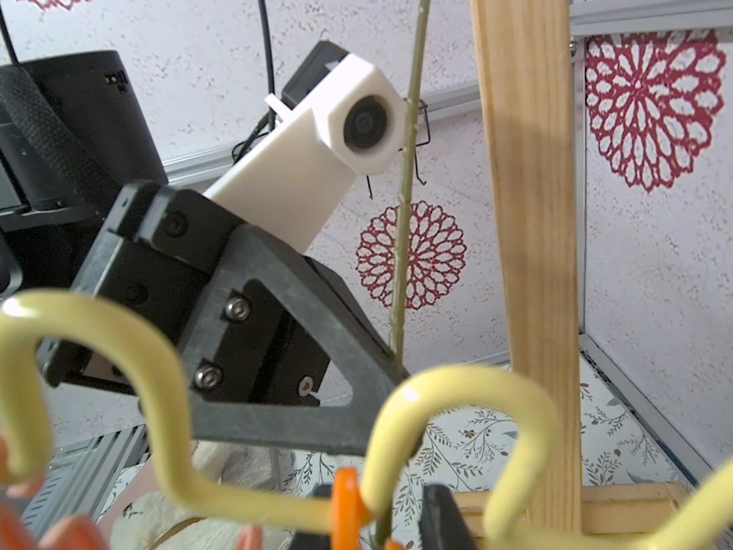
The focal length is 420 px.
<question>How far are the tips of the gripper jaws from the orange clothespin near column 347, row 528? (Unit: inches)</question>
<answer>1.3</answer>
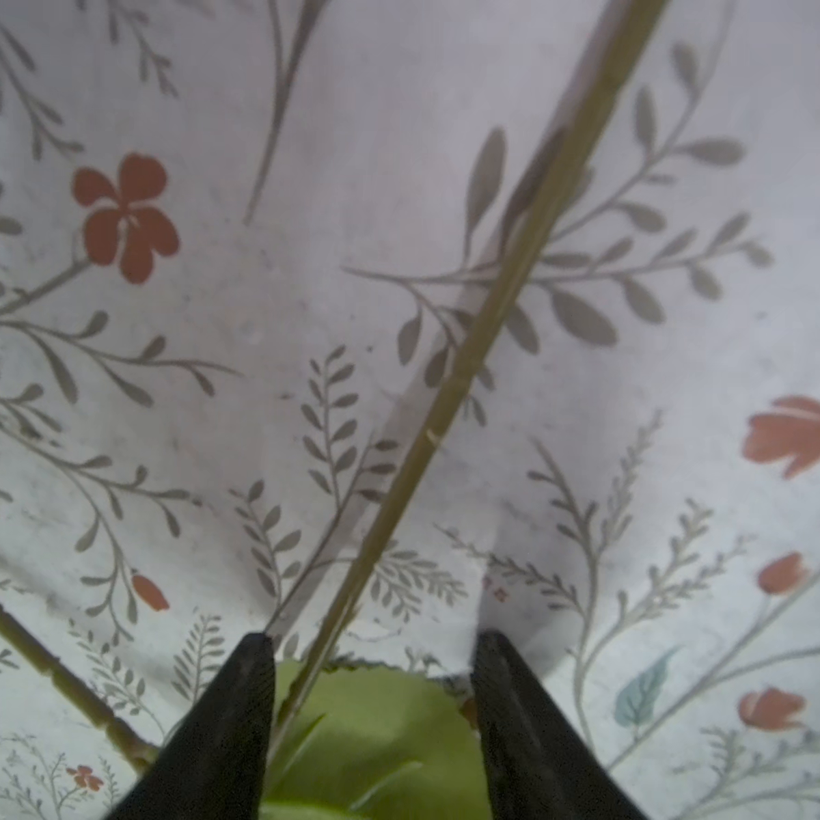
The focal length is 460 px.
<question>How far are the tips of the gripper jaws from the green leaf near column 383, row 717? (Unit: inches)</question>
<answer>0.8</answer>
